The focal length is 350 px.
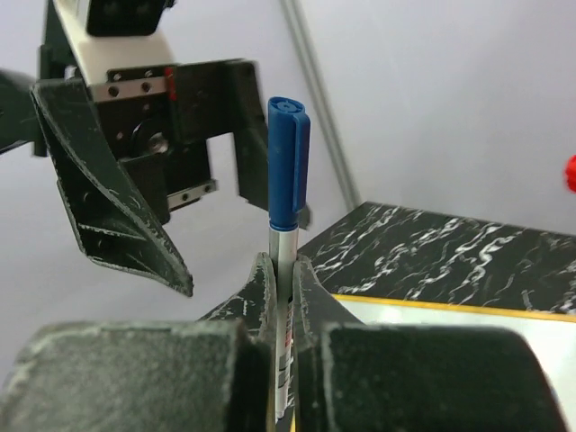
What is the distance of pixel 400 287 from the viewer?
1.976 feet

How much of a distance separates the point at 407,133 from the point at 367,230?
0.23 meters

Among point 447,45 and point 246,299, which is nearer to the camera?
point 246,299

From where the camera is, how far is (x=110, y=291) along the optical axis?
673mm

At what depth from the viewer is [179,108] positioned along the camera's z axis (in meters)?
0.23

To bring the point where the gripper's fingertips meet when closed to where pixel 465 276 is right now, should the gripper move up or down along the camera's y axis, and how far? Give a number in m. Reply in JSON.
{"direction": "down", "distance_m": 0.073}

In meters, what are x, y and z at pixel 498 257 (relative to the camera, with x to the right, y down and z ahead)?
(0.343, 0.063, 0.580)

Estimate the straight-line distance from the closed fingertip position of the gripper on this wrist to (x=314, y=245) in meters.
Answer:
0.69

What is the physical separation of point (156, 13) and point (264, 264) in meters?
0.17

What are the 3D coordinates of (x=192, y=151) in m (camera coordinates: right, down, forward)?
(-0.072, -0.050, 0.256)

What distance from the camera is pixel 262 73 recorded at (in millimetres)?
772

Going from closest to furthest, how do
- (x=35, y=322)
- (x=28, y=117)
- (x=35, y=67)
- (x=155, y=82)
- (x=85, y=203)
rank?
1. (x=85, y=203)
2. (x=155, y=82)
3. (x=28, y=117)
4. (x=35, y=67)
5. (x=35, y=322)

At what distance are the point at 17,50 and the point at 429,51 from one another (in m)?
0.66

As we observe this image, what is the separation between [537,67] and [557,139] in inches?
4.30

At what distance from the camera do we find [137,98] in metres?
0.21

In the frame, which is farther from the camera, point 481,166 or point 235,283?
point 235,283

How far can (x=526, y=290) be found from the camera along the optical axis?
503mm

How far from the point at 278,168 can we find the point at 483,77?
1.892 feet

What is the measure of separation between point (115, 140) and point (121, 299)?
561mm

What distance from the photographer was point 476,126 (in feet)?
1.97

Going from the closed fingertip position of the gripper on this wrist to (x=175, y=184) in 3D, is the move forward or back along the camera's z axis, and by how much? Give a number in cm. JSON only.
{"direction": "forward", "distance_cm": 10.6}

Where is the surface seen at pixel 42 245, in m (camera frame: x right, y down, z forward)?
(-0.431, 0.044, 0.604)

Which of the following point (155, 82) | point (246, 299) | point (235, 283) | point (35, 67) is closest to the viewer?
point (246, 299)

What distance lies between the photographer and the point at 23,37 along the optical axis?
543mm

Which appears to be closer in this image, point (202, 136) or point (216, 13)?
point (202, 136)

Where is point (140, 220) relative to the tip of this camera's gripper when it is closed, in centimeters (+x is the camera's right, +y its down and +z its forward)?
(-7.3, -1.9, 2.6)

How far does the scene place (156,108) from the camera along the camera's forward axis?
226 mm
